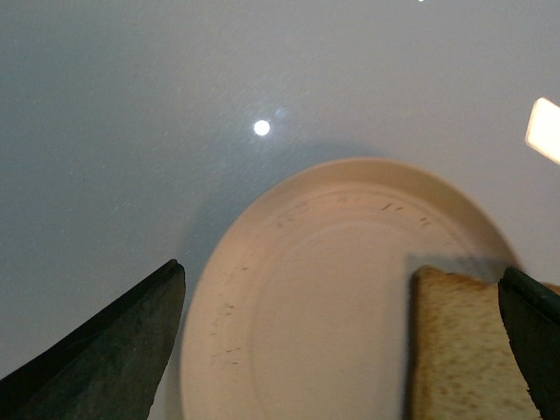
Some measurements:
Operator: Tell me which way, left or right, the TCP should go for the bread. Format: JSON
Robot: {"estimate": "right"}
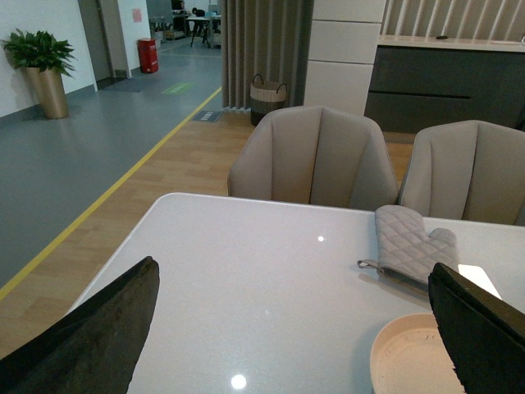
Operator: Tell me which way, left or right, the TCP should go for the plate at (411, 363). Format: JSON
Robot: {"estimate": "right"}
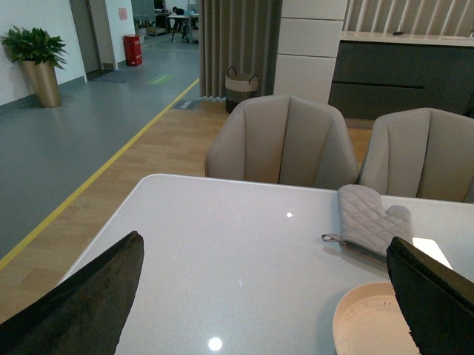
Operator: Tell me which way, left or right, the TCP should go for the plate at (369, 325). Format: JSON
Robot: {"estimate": "right"}
